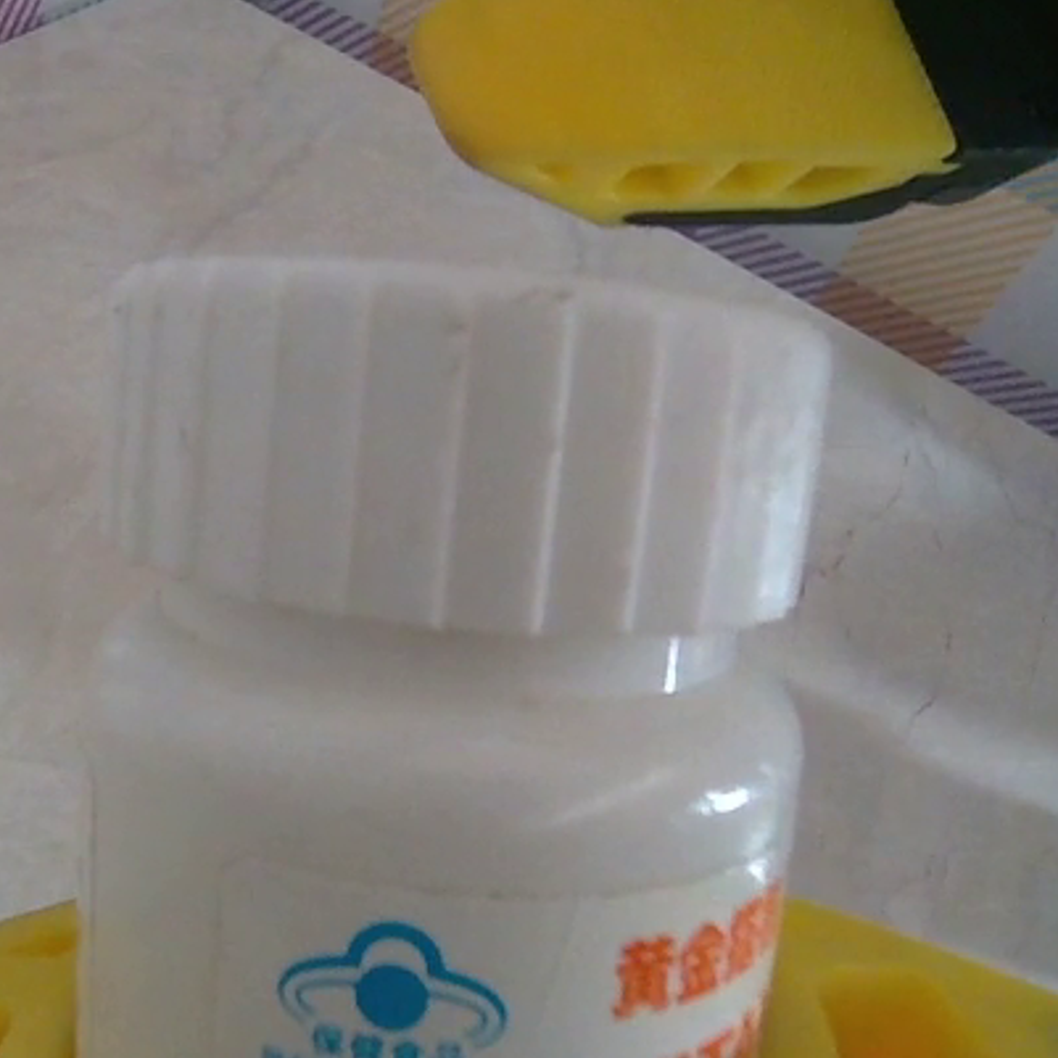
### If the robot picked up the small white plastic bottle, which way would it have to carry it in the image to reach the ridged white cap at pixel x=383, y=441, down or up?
up

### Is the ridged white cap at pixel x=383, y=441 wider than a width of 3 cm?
no

